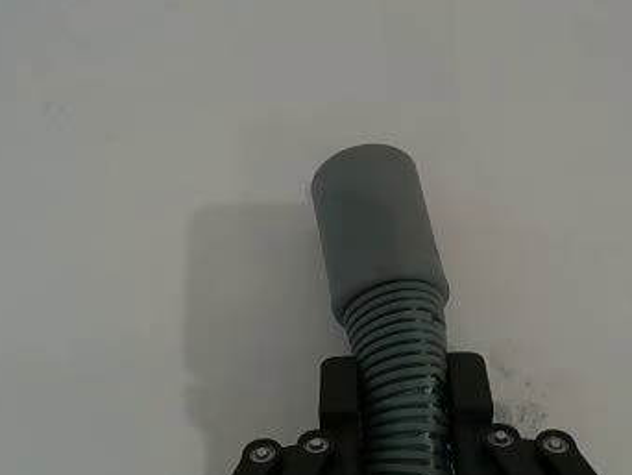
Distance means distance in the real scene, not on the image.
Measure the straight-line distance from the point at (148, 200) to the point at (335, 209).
0.084 metres.
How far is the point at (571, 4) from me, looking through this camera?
0.268 metres.
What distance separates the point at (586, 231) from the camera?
0.221 metres.
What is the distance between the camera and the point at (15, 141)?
0.268 metres.
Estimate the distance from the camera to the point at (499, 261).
0.221 metres.
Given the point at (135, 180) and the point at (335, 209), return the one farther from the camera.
The point at (135, 180).
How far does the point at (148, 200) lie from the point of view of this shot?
0.249 metres.
